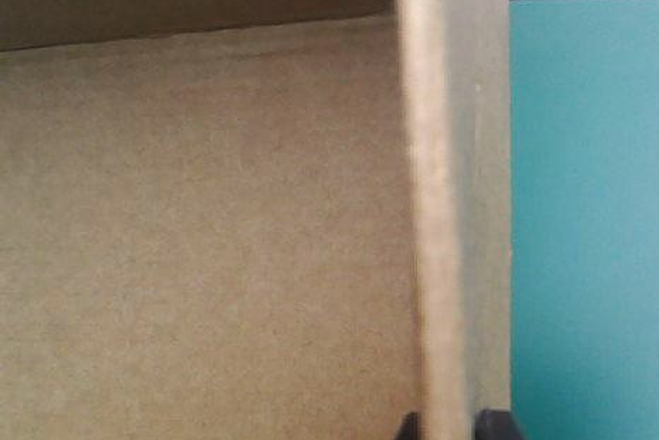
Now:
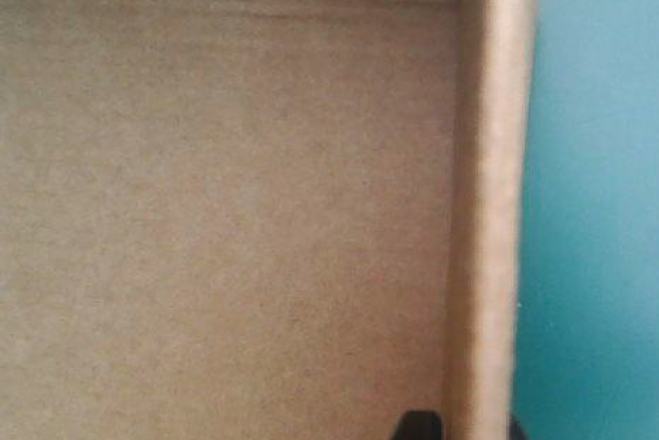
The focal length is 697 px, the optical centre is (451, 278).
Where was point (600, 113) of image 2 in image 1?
[607, 352]
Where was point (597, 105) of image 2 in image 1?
[605, 348]
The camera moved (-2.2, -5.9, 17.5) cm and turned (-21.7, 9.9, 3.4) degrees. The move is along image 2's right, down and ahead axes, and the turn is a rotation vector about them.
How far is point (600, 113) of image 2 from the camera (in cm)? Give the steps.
Same point in image 1: (607, 352)
Lens distortion: small
Corrected for the turn = (607, 352) rotated by (21.7, -9.9, -3.4) degrees = (482, 78)
Disparity in x = 482 - 600 = -118 px
Pixels from centre = 482 - 451 = 31 px
Depth = (focal length * move right - pixels from centre * move ahead) / disparity = (697 * (-2.2) - 31 * 17.5) / (-118) = (-1533.4 - 542.5) / (-118) = -2075.9 / (-118) = 17.6 cm
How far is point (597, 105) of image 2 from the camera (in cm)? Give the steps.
Same point in image 1: (605, 348)
Lens distortion: small
Corrected for the turn = (605, 348) rotated by (21.7, -9.9, -3.4) degrees = (480, 74)
Disparity in x = 480 - 597 = -117 px
Pixels from centre = 480 - 451 = 29 px
Depth = (focal length * move right - pixels from centre * move ahead) / disparity = (697 * (-2.2) - 29 * 17.5) / (-117) = (-1533.4 - 507.5) / (-117) = -2040.9 / (-117) = 17.4 cm
